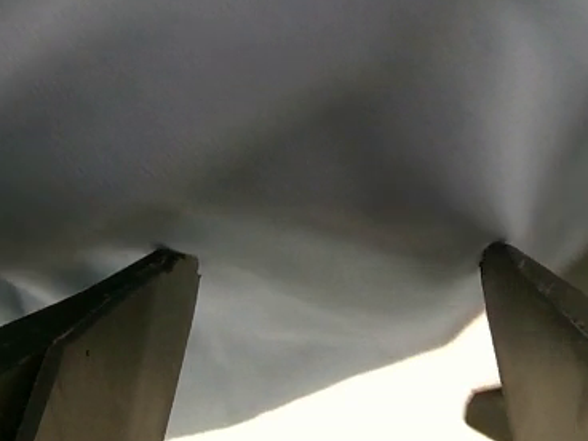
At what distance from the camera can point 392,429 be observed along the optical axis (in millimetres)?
328

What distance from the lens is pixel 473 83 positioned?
123mm

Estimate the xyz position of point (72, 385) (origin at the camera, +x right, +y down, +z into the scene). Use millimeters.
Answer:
(-31, 23, 93)

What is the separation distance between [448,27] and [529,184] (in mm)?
47

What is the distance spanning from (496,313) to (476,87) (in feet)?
0.163

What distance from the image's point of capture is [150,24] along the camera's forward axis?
115 millimetres

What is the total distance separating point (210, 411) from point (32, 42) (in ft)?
0.442

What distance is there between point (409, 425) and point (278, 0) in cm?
26.9

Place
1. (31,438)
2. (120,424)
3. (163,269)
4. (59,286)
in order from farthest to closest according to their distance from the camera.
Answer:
(59,286), (163,269), (120,424), (31,438)

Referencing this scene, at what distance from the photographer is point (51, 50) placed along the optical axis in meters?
0.118

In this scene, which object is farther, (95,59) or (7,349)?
(95,59)

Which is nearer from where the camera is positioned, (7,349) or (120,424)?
(7,349)

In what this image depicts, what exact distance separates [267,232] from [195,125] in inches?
1.40

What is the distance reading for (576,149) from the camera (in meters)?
0.143

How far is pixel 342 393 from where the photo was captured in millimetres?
284

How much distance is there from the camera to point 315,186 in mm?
142

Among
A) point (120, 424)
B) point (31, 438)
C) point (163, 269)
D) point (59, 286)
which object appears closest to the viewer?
point (31, 438)

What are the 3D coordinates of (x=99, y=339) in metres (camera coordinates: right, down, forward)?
(-0.030, 0.018, 0.101)

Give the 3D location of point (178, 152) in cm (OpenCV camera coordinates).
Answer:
(-2.3, -1.4, 13.0)

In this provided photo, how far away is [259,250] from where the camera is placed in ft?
0.515

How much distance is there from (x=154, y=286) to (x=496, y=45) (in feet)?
0.268

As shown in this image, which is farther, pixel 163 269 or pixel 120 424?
pixel 163 269

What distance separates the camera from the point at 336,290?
0.558ft
